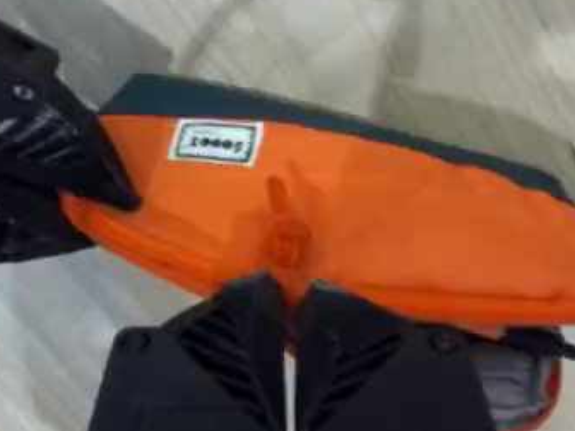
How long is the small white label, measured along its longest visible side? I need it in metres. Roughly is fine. 0.03 m
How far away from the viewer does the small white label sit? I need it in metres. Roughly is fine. 0.26 m
